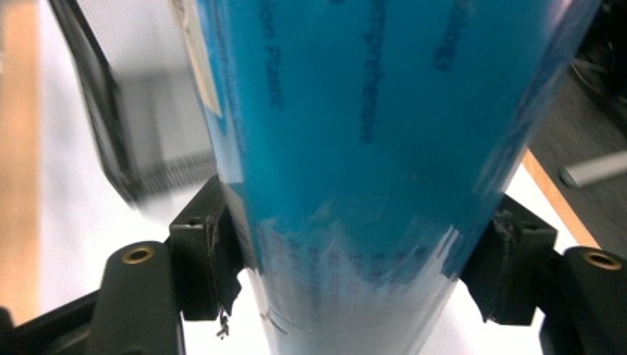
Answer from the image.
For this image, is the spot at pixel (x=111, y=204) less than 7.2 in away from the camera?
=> No.
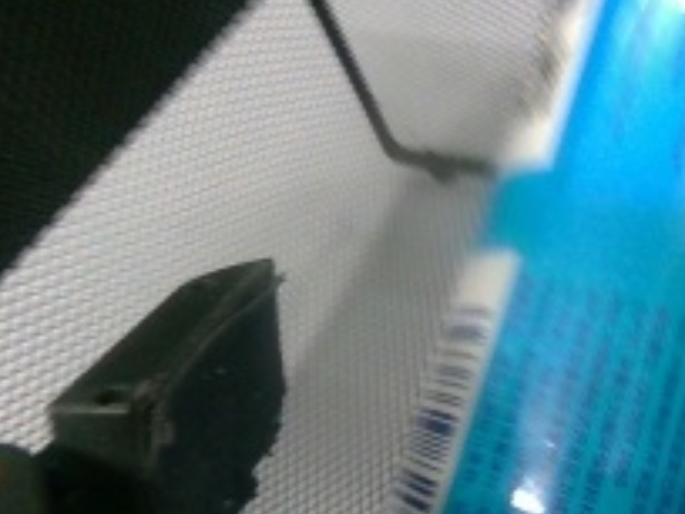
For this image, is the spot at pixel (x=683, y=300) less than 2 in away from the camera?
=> No.
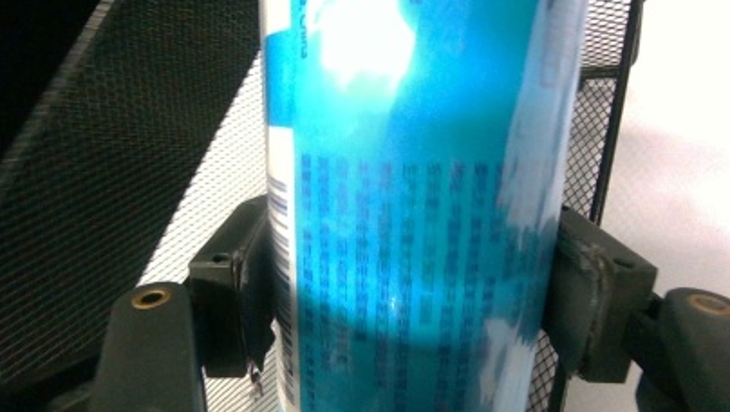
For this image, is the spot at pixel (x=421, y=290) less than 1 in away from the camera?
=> No.
